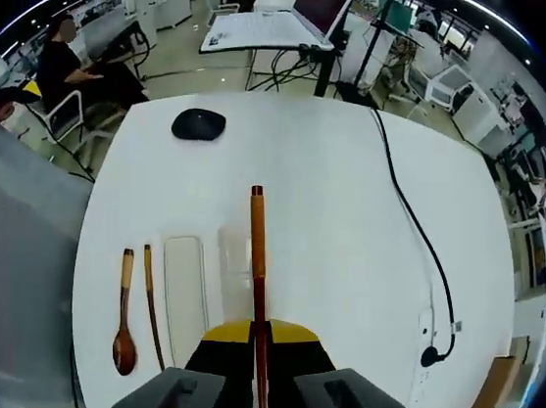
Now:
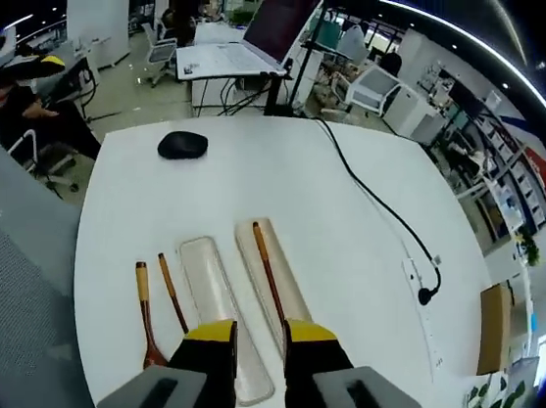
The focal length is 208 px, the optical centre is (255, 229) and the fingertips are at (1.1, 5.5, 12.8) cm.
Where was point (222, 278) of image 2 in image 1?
[199, 283]
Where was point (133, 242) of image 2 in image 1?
[131, 225]
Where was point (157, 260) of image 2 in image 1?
[143, 251]
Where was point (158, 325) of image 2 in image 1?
[132, 314]
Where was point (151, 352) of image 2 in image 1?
[121, 335]
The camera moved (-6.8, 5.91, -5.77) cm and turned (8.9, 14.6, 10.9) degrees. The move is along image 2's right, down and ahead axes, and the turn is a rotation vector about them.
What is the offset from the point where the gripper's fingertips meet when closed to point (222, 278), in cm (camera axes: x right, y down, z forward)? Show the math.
In image 1: (199, 283)
Lens distortion: small
Without the rotation = (199, 283) rotated by (-8.9, -14.6, -10.9) degrees = (148, 344)
Disparity in x = 148 - 222 = -74 px
Pixels from centre = 148 - 255 = -107 px
Depth = (focal length * move right - pixels from centre * move ahead) / disparity = (208 * (-6.8) - (-107) * (-5.77)) / (-74) = (-1414.4 - 617.39) / (-74) = -2031.79 / (-74) = 27.5 cm
Right of the camera ~ -4.6 cm
Down from the camera ~ 6.7 cm
Offset = (right, down, depth) - fingertips = (-4.6, 6.7, 27.5) - (1.1, 5.5, 12.8) = (-5.7, 1.2, 14.7) cm
Between the fingers? no
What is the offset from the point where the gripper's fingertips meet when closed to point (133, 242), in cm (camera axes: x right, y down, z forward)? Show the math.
In image 1: (131, 225)
Lens distortion: too large to triangulate
Estimated depth ~ 26.7 cm
Right of the camera ~ -17.9 cm
Down from the camera ~ 1.9 cm
Offset = (right, down, depth) - fingertips = (-17.9, 1.9, 26.7) - (1.1, 5.5, 12.8) = (-19.0, -3.6, 13.9) cm
Between the fingers? no
